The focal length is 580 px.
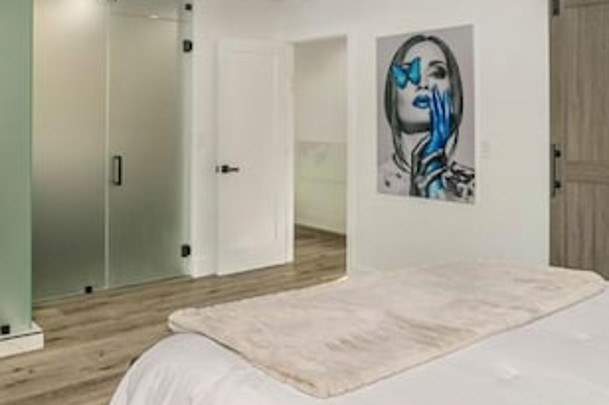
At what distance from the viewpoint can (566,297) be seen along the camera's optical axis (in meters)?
2.60

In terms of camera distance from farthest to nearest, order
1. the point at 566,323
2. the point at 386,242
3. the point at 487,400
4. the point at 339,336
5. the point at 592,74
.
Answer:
1. the point at 386,242
2. the point at 592,74
3. the point at 566,323
4. the point at 339,336
5. the point at 487,400

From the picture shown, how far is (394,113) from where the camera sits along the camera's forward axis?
189 inches

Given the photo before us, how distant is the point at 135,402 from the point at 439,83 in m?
3.43

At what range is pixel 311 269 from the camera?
5.66 metres

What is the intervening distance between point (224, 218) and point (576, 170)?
272 cm

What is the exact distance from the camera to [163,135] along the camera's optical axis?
191 inches

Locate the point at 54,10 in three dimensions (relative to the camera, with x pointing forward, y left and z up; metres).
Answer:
(3.98, 1.87, 1.44)

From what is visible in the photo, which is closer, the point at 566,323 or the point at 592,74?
the point at 566,323

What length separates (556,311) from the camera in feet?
8.17

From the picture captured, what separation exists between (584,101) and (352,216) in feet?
6.40

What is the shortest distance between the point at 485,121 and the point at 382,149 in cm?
85

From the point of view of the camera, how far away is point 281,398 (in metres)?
1.58

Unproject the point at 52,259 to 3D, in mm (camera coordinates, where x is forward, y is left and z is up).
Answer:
(4274, 1931, -447)

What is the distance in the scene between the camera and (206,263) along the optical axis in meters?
5.26

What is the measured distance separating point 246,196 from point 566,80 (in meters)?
2.72

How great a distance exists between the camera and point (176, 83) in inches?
193

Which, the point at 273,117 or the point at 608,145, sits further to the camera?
the point at 273,117

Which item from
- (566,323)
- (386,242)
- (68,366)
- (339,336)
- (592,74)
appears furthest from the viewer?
(386,242)

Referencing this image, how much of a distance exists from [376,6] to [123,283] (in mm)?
3094

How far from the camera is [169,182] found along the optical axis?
16.3 feet

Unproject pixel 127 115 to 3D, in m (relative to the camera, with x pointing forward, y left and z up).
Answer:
(4.58, 1.46, 0.71)

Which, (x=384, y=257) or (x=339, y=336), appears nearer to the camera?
(x=339, y=336)
